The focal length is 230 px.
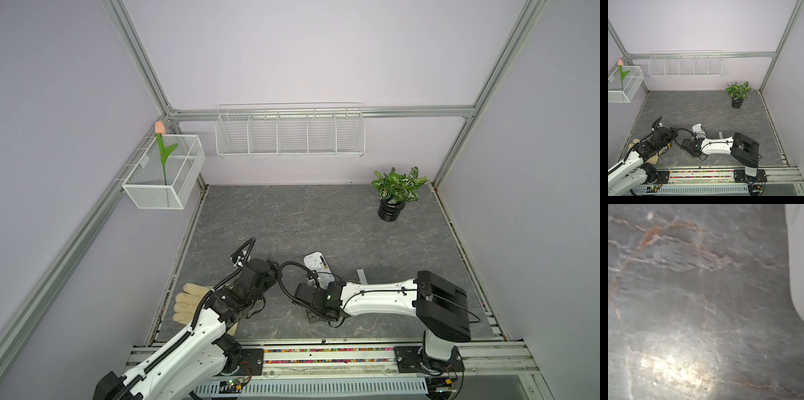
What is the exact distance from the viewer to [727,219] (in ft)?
0.317

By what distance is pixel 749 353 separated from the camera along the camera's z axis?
0.095 m

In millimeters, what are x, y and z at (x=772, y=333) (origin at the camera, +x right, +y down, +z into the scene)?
(28, 12, 93)

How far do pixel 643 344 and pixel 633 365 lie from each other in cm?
1.0

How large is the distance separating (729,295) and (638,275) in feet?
0.127

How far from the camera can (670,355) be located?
10.4 centimetres

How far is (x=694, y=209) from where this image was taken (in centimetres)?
10.0

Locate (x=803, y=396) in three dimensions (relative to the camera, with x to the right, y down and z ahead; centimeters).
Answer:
(4.2, 3.7, 9.0)

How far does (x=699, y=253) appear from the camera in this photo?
100 millimetres

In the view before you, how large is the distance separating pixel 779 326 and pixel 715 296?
29 mm

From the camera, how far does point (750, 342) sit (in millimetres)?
95

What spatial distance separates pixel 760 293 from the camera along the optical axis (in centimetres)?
9.4

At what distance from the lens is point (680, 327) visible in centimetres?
10.3

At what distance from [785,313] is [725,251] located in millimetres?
34

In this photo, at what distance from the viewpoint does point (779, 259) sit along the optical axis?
92 millimetres

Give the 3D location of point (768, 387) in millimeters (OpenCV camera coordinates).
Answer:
(27, 34, 94)

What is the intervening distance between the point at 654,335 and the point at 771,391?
2.16 inches

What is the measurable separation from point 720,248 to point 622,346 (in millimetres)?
58
